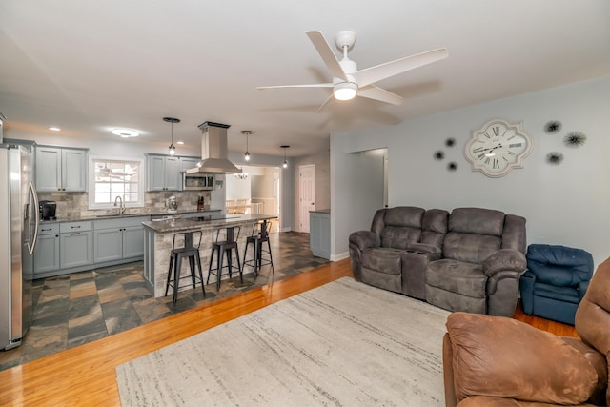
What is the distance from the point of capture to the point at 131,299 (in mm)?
3389

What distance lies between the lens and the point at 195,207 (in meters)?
6.59

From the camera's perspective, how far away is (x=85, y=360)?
7.25 feet

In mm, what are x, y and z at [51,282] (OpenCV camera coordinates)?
(-3933, 1230, 4035)

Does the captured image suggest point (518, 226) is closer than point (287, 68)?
No

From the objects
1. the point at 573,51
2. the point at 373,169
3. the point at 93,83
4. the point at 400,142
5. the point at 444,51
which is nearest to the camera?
the point at 444,51

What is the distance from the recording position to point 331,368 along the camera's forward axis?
208 centimetres

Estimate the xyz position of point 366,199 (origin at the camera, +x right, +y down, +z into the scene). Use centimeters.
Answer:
(138, -9, 583)

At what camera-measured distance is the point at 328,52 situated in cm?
149

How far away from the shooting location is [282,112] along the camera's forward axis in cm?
371

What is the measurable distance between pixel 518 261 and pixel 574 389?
5.83ft

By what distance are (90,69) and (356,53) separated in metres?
2.40

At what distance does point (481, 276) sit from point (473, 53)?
7.13 feet

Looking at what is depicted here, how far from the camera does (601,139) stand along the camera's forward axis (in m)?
2.79

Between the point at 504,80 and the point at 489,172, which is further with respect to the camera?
the point at 489,172

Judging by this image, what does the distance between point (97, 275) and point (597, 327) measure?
5.83 metres

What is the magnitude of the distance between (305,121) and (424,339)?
332cm

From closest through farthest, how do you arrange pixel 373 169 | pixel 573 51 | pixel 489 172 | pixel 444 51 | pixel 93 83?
pixel 444 51 < pixel 573 51 < pixel 93 83 < pixel 489 172 < pixel 373 169

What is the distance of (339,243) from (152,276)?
10.7 feet

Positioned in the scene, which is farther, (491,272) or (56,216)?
(56,216)

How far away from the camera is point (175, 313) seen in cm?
305

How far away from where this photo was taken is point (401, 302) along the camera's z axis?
325 cm

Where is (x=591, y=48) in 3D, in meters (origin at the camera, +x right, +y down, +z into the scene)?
(2.35, -1.27, 2.13)
